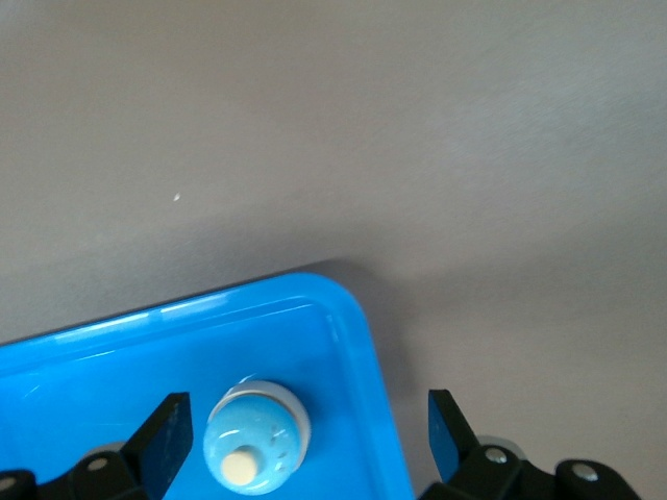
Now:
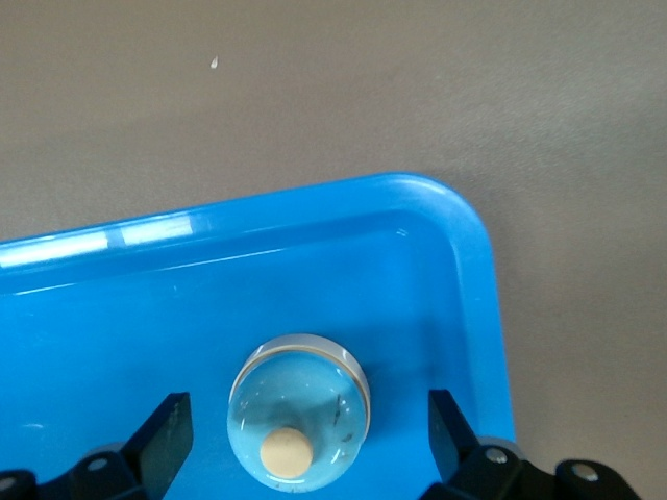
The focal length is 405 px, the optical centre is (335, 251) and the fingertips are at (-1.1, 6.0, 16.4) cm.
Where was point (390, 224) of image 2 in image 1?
[304, 304]
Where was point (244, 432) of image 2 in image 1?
[213, 452]
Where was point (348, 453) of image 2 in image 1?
[285, 466]
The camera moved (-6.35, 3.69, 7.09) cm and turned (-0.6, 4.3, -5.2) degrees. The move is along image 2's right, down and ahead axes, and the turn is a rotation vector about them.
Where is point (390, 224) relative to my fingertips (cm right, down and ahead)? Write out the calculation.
In image 1: (304, 304)
Lens distortion: small
Without the rotation = (304, 304) rotated by (0.6, -4.3, 5.2) degrees = (269, 296)
Parallax in x = 269 - 390 = -121 px
Pixels from centre = 269 - 335 = -66 px
Depth = (focal length * move right - pixels from centre * move ahead) / parallax = (405 * (-6.35) - (-66) * 7.09) / (-121) = (-2571.75 - (-467.94)) / (-121) = -2103.81 / (-121) = 17.4 cm
Right of the camera = (x - centre x) * depth / focal length = (390 - 335) * 17.4 / 405 = 2.4 cm
Down from the camera = (y - centre y) * depth / focal length = (224 - 251) * 17.4 / 405 = -1.2 cm
From the fingertips = (right, down, depth) - fingertips = (2.4, -1.2, 17.4) - (-1.1, 6.0, 16.4) = (3.5, -7.2, 1.0) cm
Would closing now pinch that exact spot? no
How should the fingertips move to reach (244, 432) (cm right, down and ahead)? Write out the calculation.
In image 1: (213, 452)
Lens distortion: small
Without the rotation = (213, 452) rotated by (0.6, -4.3, 5.2) degrees = (162, 439)
Parallax in x = 162 - 244 = -82 px
Pixels from centre = 162 - 335 = -173 px
Depth = (focal length * move right - pixels from centre * move ahead) / parallax = (405 * (-6.35) - (-173) * 7.09) / (-82) = (-2571.75 - (-1226.57)) / (-82) = -1345.18 / (-82) = 16.4 cm
Right of the camera = (x - centre x) * depth / focal length = (244 - 335) * 16.4 / 405 = -3.7 cm
Down from the camera = (y - centre y) * depth / focal length = (432 - 251) * 16.4 / 405 = 7.3 cm
From the fingertips = (right, down, depth) - fingertips = (-3.7, 7.3, 16.4) - (-1.1, 6.0, 16.4) = (-2.6, 1.3, 0.0) cm
Would closing now pinch that exact spot? maybe
